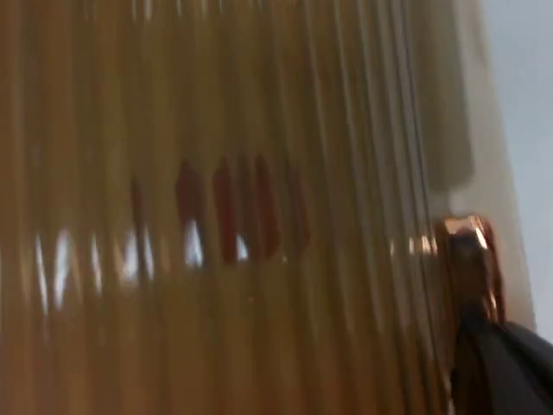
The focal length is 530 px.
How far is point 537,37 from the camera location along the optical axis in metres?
0.27

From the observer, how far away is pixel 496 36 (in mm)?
275

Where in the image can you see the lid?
[216,216]

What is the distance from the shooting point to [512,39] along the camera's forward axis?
27.3 centimetres

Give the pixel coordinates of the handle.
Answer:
(471, 256)

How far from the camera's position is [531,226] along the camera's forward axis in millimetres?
259

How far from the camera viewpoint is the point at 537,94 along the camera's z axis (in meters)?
0.27
